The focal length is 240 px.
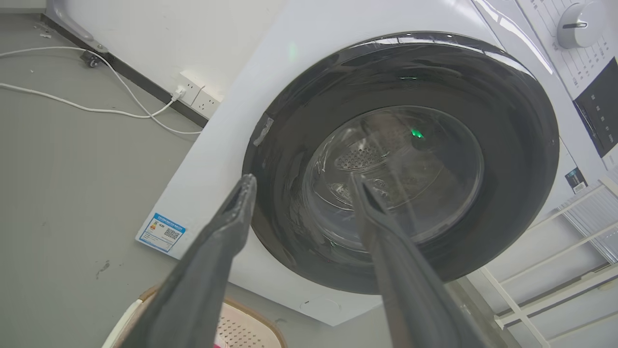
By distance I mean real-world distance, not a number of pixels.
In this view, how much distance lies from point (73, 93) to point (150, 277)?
65.6 cm

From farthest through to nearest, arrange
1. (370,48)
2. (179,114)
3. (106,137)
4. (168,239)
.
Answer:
(179,114)
(106,137)
(168,239)
(370,48)

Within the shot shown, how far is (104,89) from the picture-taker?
0.823 meters

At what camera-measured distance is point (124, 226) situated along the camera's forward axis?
0.554m

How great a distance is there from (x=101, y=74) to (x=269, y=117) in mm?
947

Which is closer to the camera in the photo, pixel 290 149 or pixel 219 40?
pixel 290 149

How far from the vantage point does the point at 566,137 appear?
0.384m

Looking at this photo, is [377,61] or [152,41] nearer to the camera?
[377,61]

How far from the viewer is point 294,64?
11.85 inches

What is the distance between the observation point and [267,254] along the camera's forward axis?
52.0cm

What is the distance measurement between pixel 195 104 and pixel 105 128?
1.138ft

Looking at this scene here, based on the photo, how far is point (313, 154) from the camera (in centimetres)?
37.2

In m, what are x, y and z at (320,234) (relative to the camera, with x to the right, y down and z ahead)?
(0.025, 0.130, 0.457)

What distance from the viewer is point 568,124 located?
1.210ft

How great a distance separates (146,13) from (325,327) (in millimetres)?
1210

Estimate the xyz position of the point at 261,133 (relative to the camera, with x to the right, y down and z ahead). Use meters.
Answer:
(-0.062, -0.045, 0.323)

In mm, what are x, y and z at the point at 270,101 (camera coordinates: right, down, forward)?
(-51, -89, 328)

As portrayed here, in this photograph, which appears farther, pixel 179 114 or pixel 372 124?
pixel 179 114

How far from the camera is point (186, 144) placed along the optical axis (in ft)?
2.986

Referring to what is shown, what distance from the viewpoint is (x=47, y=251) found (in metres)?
0.431

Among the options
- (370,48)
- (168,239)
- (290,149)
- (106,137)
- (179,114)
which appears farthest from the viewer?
(179,114)

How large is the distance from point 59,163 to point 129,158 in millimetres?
162

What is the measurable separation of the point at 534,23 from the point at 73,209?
0.897 m
